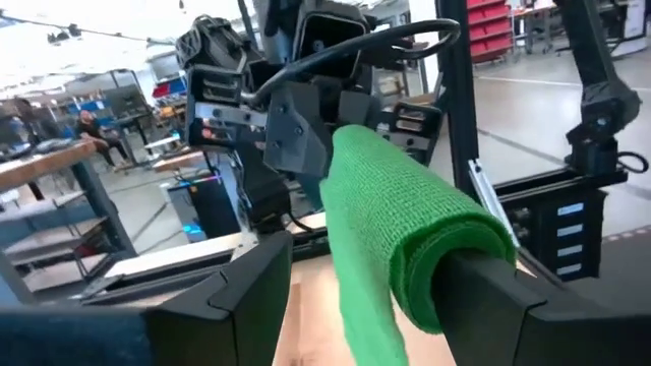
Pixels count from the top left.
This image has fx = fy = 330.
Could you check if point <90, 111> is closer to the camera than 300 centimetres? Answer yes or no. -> No.
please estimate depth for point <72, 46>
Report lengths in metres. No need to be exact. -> 4.40 metres.
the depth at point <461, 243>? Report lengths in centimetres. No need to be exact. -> 9 centimetres.
